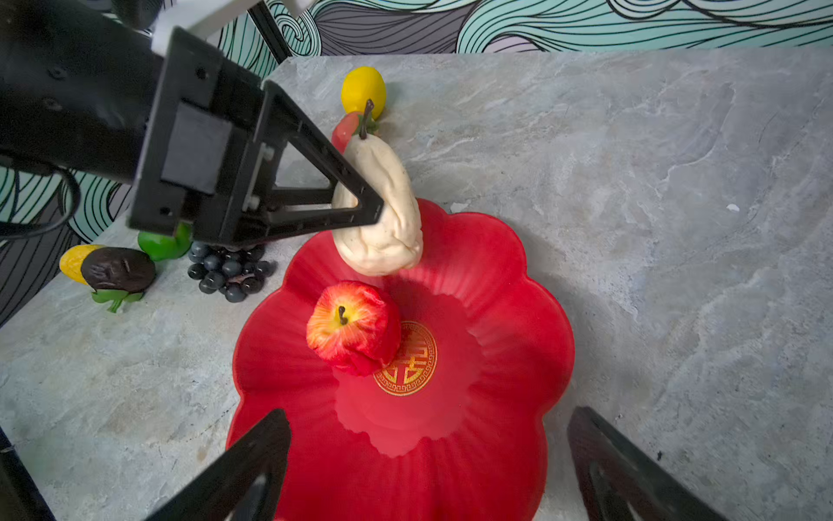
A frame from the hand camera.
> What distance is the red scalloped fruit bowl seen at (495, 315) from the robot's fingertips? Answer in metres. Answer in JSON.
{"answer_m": 0.16}
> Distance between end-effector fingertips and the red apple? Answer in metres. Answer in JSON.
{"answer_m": 0.13}
